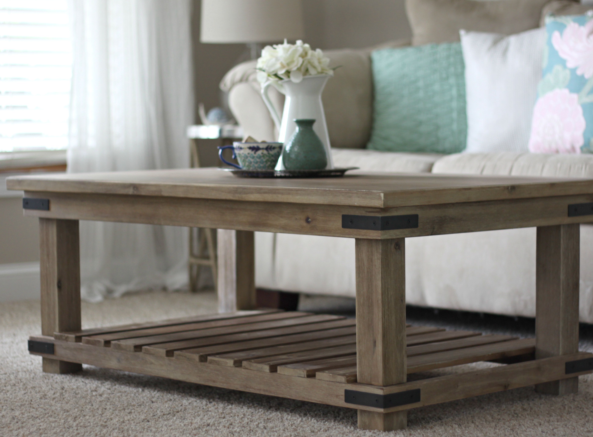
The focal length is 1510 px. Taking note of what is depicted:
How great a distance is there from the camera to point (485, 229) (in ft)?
8.76

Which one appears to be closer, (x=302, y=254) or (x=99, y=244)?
(x=302, y=254)

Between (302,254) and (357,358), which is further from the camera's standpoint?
(302,254)

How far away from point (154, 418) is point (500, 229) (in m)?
0.72

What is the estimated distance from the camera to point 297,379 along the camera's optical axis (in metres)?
2.67

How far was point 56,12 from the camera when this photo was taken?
5363 millimetres

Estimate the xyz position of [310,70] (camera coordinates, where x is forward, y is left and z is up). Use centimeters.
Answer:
(334, -3, 33)

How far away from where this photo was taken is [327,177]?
3205mm

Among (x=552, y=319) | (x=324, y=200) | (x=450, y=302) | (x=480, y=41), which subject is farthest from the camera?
(x=480, y=41)

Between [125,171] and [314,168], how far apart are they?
1.95 meters

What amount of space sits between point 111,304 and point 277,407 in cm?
228

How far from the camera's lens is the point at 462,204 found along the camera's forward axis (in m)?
2.61

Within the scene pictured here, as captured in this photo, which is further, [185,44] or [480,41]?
[185,44]

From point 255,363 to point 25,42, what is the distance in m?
2.79

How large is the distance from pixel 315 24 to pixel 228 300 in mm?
2865

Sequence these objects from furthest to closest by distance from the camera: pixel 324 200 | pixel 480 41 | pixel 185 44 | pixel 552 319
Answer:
pixel 185 44 → pixel 480 41 → pixel 552 319 → pixel 324 200

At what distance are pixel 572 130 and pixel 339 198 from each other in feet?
5.96

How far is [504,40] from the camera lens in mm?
4754

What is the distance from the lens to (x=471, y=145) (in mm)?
4748

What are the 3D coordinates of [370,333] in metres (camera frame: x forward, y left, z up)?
(2.53, -0.12, -0.19)

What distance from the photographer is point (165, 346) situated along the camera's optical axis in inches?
121

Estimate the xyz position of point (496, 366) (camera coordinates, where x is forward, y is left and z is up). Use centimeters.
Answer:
(289, -38, -28)

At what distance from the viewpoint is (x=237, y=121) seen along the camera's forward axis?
543 cm
